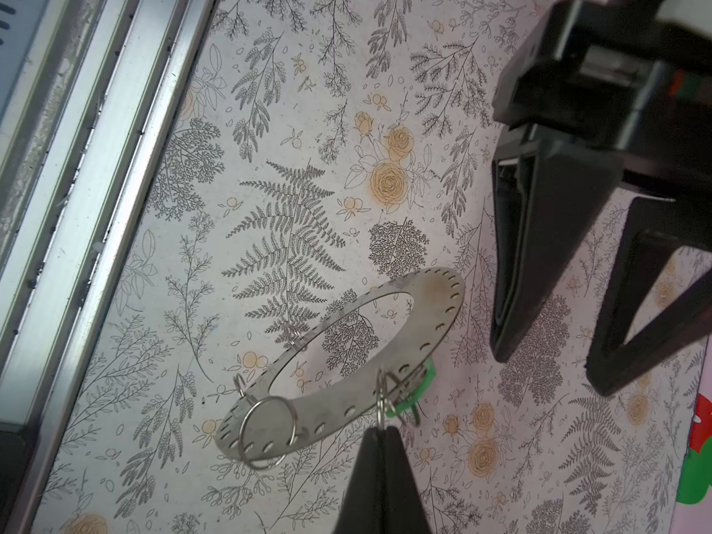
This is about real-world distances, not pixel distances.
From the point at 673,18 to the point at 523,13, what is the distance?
14.49 inches

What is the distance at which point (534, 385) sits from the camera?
1.151 ft

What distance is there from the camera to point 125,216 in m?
0.26

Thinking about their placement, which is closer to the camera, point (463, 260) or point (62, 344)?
point (62, 344)

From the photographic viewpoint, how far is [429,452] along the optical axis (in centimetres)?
32.1

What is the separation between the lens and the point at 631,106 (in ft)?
0.24

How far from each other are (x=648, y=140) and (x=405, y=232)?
24.0 cm

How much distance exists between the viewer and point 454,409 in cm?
32.7

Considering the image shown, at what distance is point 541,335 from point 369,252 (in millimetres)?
226

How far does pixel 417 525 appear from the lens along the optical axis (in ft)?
0.20

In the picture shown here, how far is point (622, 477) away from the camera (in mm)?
386

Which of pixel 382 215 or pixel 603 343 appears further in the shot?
pixel 382 215

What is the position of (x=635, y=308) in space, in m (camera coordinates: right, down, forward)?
(0.116, 0.016, 0.122)

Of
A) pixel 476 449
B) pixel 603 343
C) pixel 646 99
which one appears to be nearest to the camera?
pixel 646 99

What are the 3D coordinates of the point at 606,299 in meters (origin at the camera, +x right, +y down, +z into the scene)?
(0.107, 0.013, 0.127)

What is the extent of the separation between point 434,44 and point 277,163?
198 mm

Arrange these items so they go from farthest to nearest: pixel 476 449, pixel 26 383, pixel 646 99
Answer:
1. pixel 476 449
2. pixel 26 383
3. pixel 646 99

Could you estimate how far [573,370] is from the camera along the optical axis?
0.36 m

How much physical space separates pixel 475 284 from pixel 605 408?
244 mm

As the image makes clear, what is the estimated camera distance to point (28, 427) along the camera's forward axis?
0.25 m

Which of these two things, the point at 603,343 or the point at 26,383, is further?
the point at 26,383

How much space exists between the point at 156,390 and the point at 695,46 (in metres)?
0.34

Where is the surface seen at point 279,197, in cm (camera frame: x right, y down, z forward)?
(-6.5, -5.6, 28.5)
